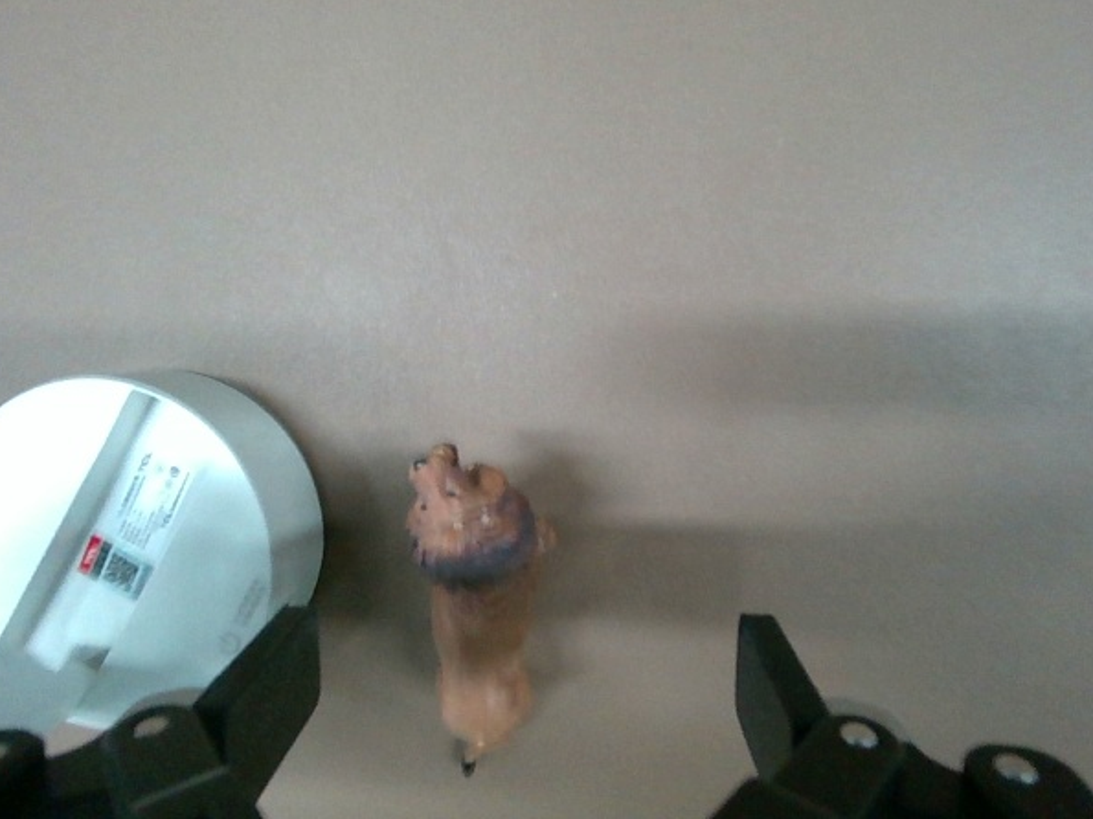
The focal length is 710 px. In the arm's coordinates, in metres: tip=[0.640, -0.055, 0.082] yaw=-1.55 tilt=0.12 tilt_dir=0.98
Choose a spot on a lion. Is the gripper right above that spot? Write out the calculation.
Lion: pixel (474, 614)
Spot straight below the gripper: (568, 557)
Error right in the picture ≈ -0.018 m
Error up in the picture ≈ 0.000 m
Picture right, in the arm's axes = (cos(yaw), sin(yaw)) = (cos(-1.55), sin(-1.55)) = (0.021, -1.000)
Picture up, in the arm's axes = (-sin(yaw), cos(yaw)) = (1.000, 0.021)
Move = error right · picture right + error up · picture up = -0.018 · (0.021, -1.000) + 0.000 · (1.000, 0.021) = (0.000, 0.018) m
New position = tip + move = (0.640, -0.055) + (0.000, 0.018) = (0.640, -0.037) m
Length of the move = √(0.000² + 0.018²) = 0.018 m
Lined up (within 0.02 m)? 0.018 < 0.02, so yes
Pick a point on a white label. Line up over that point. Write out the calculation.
White label: pixel (140, 522)
Spot straight below the gripper: (568, 557)
Error right in the picture ≈ -0.138 m
Error up in the picture ≈ 0.018 m
Picture right, in the arm's axes = (cos(yaw), sin(yaw)) = (cos(-1.55), sin(-1.55)) = (0.021, -1.000)
Picture up, in the arm's axes = (-sin(yaw), cos(yaw)) = (1.000, 0.021)
Move = error right · picture right + error up · picture up = -0.138 · (0.021, -1.000) + 0.018 · (1.000, 0.021) = (0.015, 0.138) m
New position = tip + move = (0.640, -0.055) + (0.015, 0.138) = (0.655, 0.083) m
Length of the move = √(0.015² + 0.138²) = 0.139 m
Lined up already (within 0.02 m)? 0.139 ≥ 0.02, so no
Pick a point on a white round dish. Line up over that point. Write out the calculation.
White round dish: pixel (258, 471)
Spot straight below the gripper: (568, 557)
Error right in the picture ≈ -0.096 m
Error up in the picture ≈ 0.035 m
Picture right, in the arm's axes = (cos(yaw), sin(yaw)) = (cos(-1.55), sin(-1.55)) = (0.021, -1.000)
Picture up, in the arm's axes = (-sin(yaw), cos(yaw)) = (1.000, 0.021)
Move = error right · picture right + error up · picture up = -0.096 · (0.021, -1.000) + 0.035 · (1.000, 0.021) = (0.033, 0.097) m
New position = tip + move = (0.640, -0.055) + (0.033, 0.097) = (0.673, 0.042) m
Length of the move = √(0.033² + 0.097²) = 0.102 m
Lined up already (within 0.02 m)? 0.102 ≥ 0.02, so no
